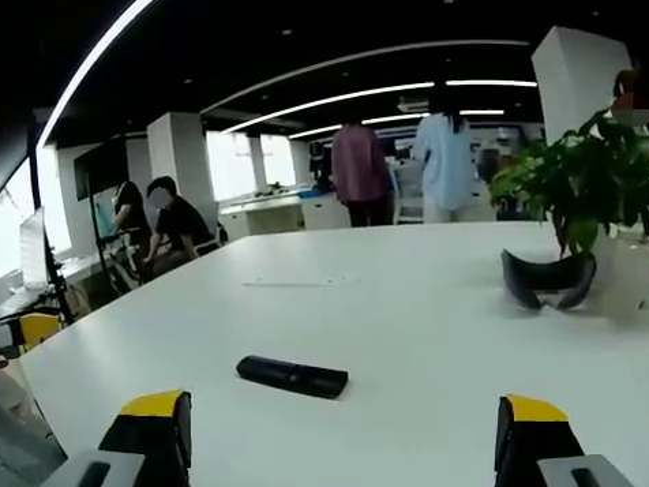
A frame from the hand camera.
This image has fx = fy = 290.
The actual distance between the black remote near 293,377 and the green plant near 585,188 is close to 48.8 cm.
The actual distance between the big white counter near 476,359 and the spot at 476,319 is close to 9.8 cm.
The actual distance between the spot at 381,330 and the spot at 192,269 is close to 73.6 cm.
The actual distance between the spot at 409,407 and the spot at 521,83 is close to 435.3 cm.
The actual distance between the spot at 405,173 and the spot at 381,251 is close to 163.4 cm.
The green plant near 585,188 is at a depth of 28.9 cm.
